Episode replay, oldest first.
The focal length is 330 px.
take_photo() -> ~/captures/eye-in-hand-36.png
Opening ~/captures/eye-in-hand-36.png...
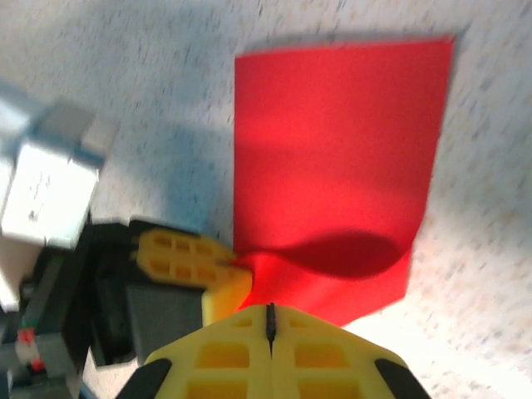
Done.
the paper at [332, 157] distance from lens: 14.6cm.
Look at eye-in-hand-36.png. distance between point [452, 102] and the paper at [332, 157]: 5.1cm.
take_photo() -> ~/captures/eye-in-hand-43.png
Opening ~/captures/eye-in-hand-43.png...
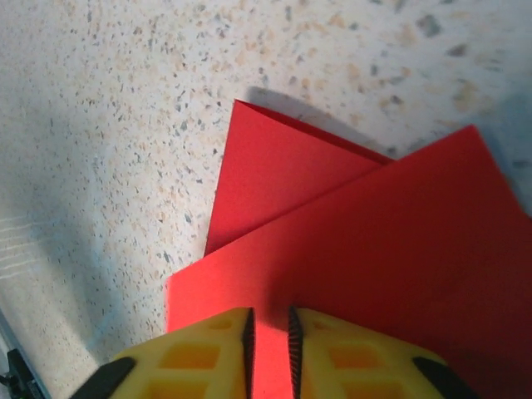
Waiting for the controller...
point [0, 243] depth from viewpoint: 38.7cm.
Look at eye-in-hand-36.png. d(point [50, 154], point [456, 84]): 13.7cm.
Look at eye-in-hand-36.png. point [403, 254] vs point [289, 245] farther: Point [289, 245].
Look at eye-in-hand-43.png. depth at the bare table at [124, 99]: 14.3cm.
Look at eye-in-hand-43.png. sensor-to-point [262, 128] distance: 8.7cm.
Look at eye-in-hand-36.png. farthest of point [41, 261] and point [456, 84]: Point [41, 261].
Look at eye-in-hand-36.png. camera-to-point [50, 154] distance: 9.8cm.
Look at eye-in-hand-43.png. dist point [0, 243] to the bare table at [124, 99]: 36.7cm.
